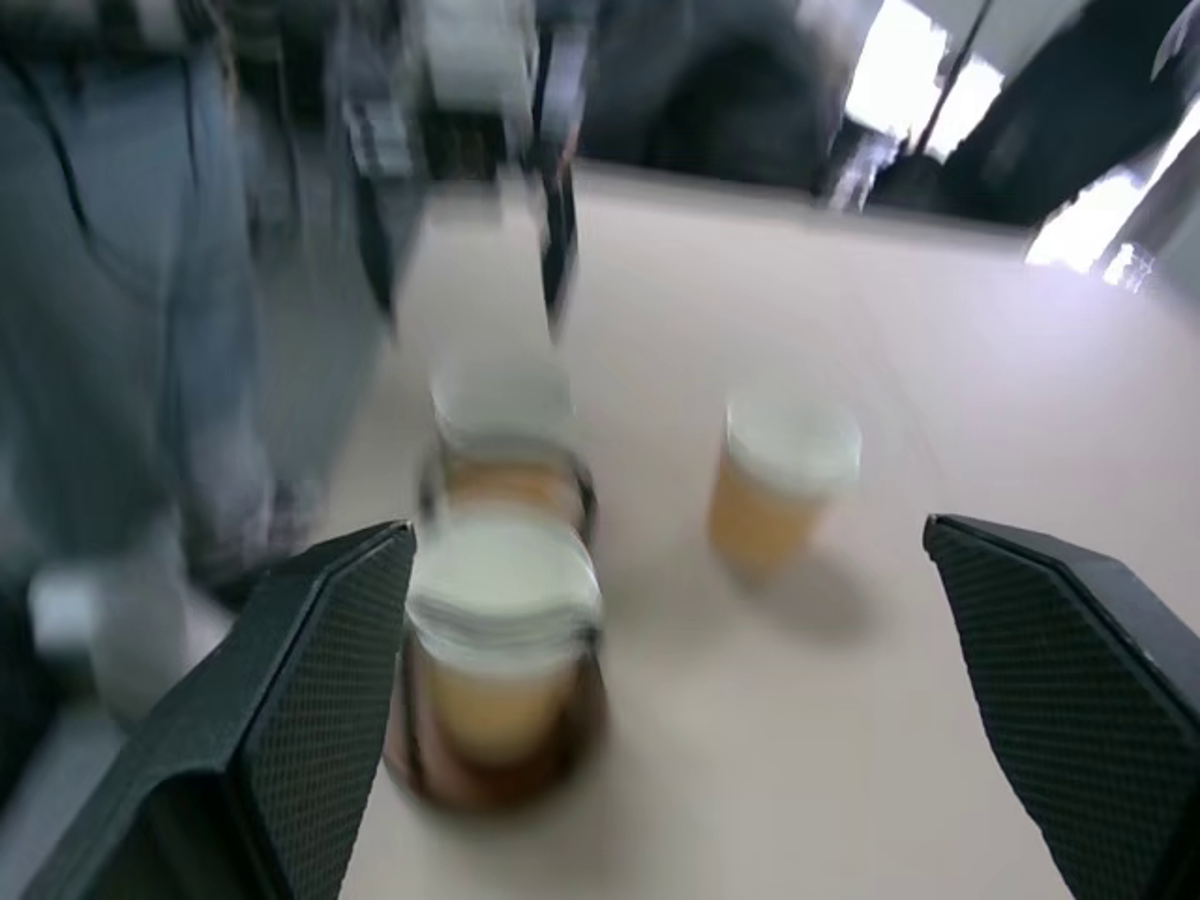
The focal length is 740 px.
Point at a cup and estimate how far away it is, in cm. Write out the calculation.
Position in the image: (756, 501)
Edges: (719, 477), (835, 498)
Size in pixels = √((835 - 719)² + (498 - 477)²) = 118 px
Real size ≈ 6.0 cm
Distance from the camera = focal length × real size / size in pixels = 740 × 6.0 / 118 = 37.6 cm
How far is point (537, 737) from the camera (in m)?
0.32
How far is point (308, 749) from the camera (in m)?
0.07
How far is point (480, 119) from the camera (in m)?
0.30
